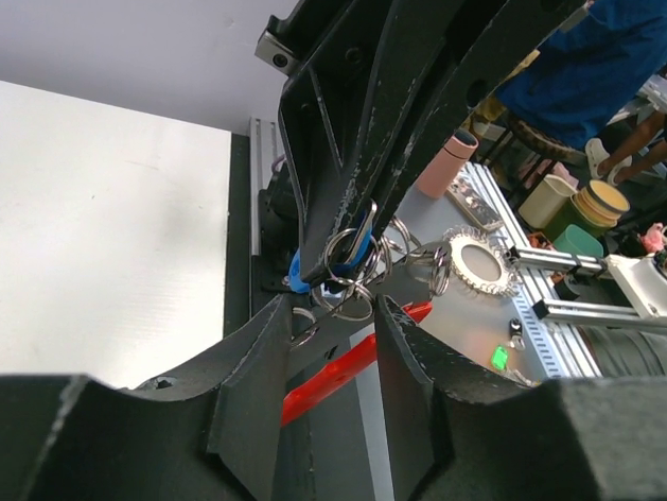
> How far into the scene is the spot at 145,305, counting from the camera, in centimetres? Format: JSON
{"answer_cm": 49}
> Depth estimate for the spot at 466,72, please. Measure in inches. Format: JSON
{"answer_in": 5}
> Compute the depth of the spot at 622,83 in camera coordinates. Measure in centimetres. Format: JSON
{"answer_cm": 154}
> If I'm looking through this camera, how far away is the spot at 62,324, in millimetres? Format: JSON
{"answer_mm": 444}
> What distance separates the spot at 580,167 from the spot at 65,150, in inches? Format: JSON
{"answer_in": 128}
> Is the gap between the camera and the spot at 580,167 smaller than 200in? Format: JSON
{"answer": true}
